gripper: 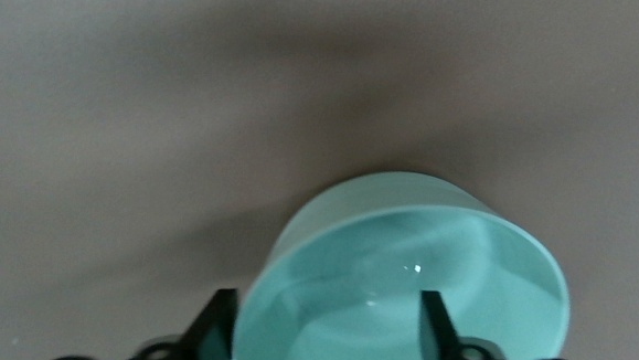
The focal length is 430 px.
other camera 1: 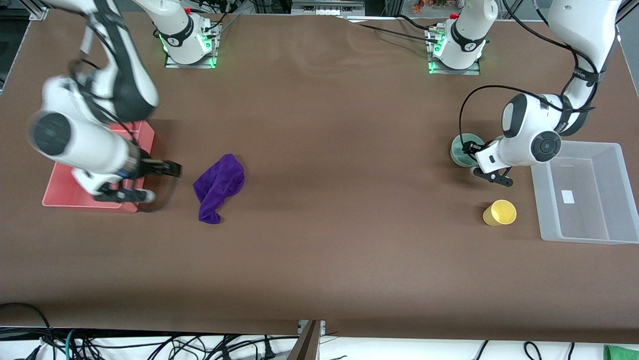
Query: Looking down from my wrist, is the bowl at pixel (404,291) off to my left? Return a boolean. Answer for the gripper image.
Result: False
